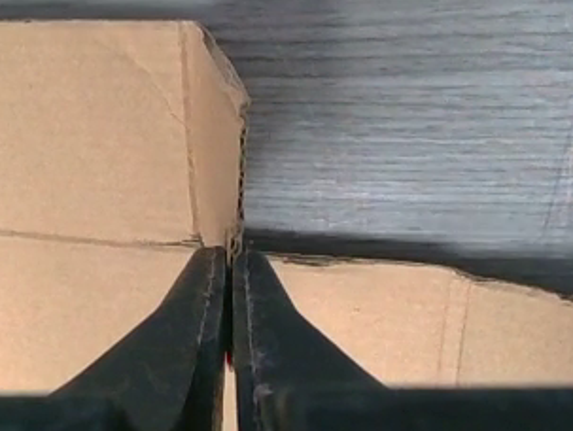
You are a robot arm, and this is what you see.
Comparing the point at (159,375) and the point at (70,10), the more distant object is the point at (70,10).
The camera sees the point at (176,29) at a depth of 17.2 cm.
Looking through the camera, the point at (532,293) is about 19.1 cm away.
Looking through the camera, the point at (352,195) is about 18.9 cm away.
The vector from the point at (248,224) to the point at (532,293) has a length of 7.4 cm.
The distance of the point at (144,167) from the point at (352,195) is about 5.3 cm.
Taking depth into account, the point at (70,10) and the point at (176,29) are 2.8 cm apart.
